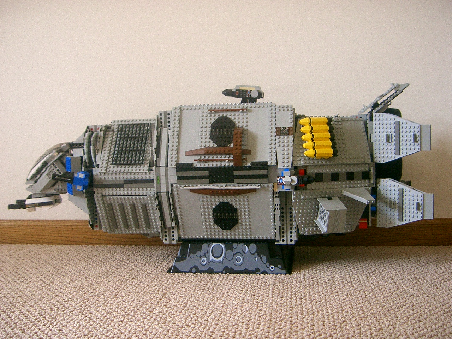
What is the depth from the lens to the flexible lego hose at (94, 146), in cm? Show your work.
Edges: (96, 131), (93, 165)
Actual size parallel to the image plane ~ 7.1 cm
Size in the image = sqrt((96 - 93)**2 + (165 - 131)**2) = 34 px
Focal length ~ 510 px
Distance = focal length * actual size / size in the image = 510 * 7.1 / 34 = 106.5 cm
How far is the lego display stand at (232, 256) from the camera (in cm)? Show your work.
Edges: (175, 258), (293, 258)
Actual size parallel to the image plane ~ 27.0 cm
Size in the image = 293 - 175 = 118 px
Distance = focal length * actual size / size in the image = 510 * 27.0 / 118 = 116.7 cm
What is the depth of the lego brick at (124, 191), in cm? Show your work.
Edges: (94, 191), (155, 191)
Actual size parallel to the image plane ~ 12.5 cm
Size in the image = 155 - 94 = 61 px
Distance = focal length * actual size / size in the image = 510 * 12.5 / 61 = 104.5 cm
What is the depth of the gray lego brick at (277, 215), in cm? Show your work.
Edges: (276, 190), (278, 241)
Actual size parallel to the image plane ~ 10.0 cm
Size in the image = sqrt((278 - 276)**2 + (241 - 190)**2) = 51 px
Distance = focal length * actual size / size in the image = 510 * 10.0 / 51 = 100.0 cm
